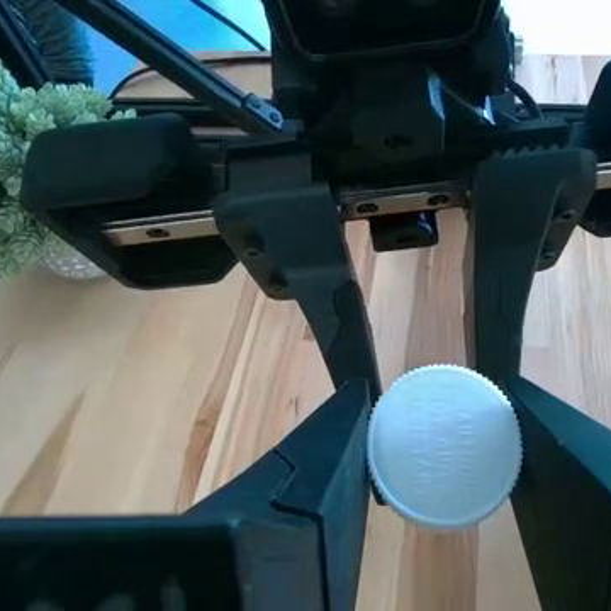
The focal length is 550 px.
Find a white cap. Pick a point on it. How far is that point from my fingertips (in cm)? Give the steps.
Where the fingertips would meet: pixel (441, 399), depth ≈ 10.9 cm
White cap: pixel (447, 445), depth ≈ 9.0 cm
Forward = object depth - fingertip depth = 9.0 - 10.9 = -1.9 cm
Right of the fingertips ≈ -0.1 cm
Down from the fingertips ≈ 0.4 cm
Straight-line distance = √(forward² + right² + down²) = √((-1.9)² + (-0.1)² + 0.4²) = 1.9 cm
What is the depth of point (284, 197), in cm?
13.3
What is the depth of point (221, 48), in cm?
62.9
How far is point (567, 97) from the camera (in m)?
0.523
